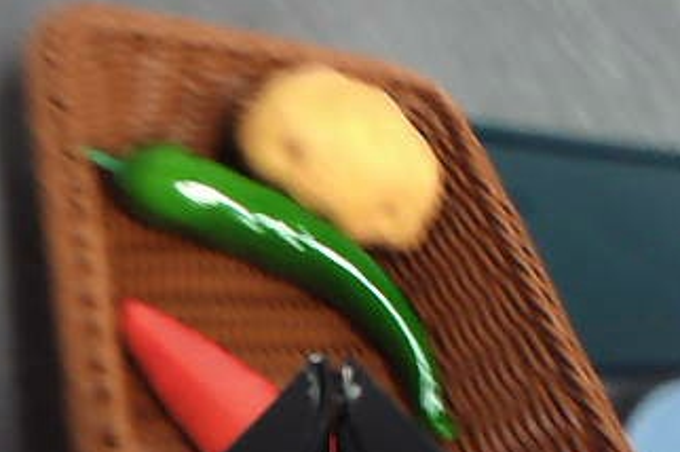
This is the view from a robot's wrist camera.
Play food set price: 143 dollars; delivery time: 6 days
aligned with the carrot at x=195, y=374 within 47mm? Reply YES or NO.
Answer:
NO.
Work out how far the carrot at x=195, y=374 is from the camera's viewpoint. Give it in millimetres. No need to be exact. Number only.
Answer:
306
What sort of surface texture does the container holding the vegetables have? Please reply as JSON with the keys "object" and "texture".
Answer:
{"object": "container", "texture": "woven"}
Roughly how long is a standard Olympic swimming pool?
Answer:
An Olympic swimming pool is 50 metres long.
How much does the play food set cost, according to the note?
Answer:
The play food set costs 143 dollars.
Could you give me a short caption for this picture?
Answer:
A gripper reaches over a woven basket holding a long green pepper, a potato-like item and a red pointed item.
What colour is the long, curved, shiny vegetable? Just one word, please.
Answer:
Green
